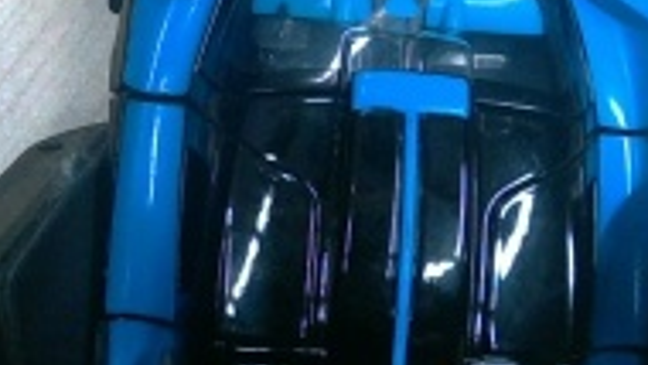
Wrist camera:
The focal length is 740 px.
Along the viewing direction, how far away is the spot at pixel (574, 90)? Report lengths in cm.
Approx. 7.7 cm
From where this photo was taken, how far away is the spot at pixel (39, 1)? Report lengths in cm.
Approx. 10.7 cm
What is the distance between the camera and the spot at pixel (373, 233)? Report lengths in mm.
Approx. 69 mm
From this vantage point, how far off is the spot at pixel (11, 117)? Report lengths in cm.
Approx. 10.6 cm
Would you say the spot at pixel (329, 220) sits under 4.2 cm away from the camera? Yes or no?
No
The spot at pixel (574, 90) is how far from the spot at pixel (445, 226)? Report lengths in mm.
Approx. 21 mm
